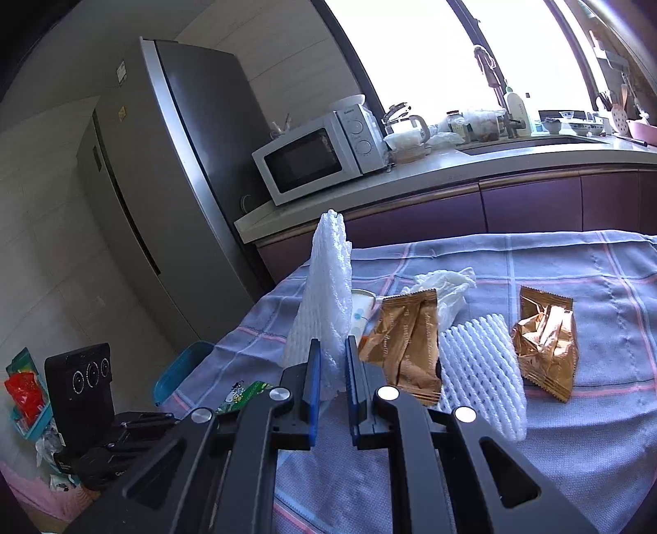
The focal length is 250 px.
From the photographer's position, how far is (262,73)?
0.935 metres

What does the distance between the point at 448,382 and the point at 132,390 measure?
5.443 ft

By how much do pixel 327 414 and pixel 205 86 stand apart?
118.6 cm

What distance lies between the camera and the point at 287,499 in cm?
14.1

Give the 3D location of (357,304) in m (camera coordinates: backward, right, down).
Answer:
(-0.251, 0.027, 0.020)

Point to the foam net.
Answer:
(325, 304)

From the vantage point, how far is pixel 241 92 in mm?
921

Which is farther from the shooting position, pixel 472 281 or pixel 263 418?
pixel 472 281

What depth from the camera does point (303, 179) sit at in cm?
87.3

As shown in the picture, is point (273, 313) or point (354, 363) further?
point (273, 313)

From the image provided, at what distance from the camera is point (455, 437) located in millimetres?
56

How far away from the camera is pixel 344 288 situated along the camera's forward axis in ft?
0.420

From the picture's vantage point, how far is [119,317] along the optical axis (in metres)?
1.091

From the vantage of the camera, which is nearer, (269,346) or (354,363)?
(354,363)

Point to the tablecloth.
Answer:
(575, 444)

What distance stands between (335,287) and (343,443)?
14.1 cm

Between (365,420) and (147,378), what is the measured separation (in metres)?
1.683

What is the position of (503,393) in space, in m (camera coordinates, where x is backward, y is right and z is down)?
(-0.129, 0.116, 0.073)

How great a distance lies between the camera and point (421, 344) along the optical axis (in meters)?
0.192
